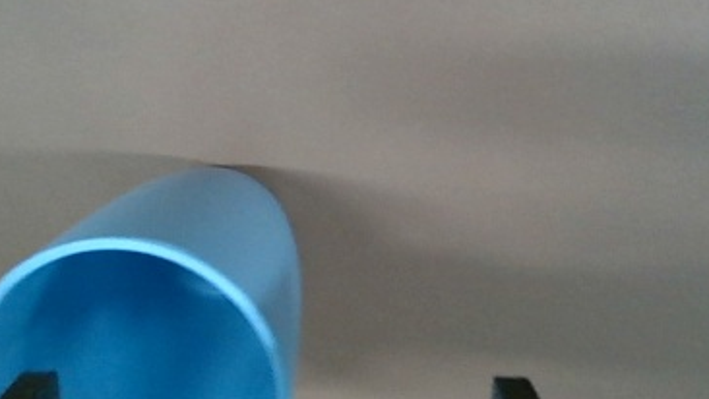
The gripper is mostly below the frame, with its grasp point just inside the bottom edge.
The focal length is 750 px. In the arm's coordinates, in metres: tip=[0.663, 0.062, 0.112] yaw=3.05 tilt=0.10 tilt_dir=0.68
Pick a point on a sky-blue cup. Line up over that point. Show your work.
Sky-blue cup: at (161, 308)
Where the gripper would land: (291, 360)
Gap right in the picture ≈ -0.055 m
Gap up in the picture ≈ -0.023 m, after correcting for the viewing angle (in raw pixels, the point is above the landing spot)
Picture right, in the arm's axes = (cos(yaw), sin(yaw)) = (cos(3.05), sin(3.05)) = (-0.996, 0.091)
Picture up, in the arm's axes = (-sin(yaw), cos(yaw)) = (-0.091, -0.996)
Move = gap right × picture right + gap up × picture up = -0.055 × (-0.996, 0.091) + (-0.023) × (-0.091, -0.996) = (0.057, 0.018) m
New position = tip + move = (0.663, 0.062) + (0.057, 0.018) = (0.720, 0.080) m
Length of the move = √(0.057² + 0.018²) = 0.060 m
Lined up before the move (within 0.02 m)? 0.060 ≥ 0.02, so no
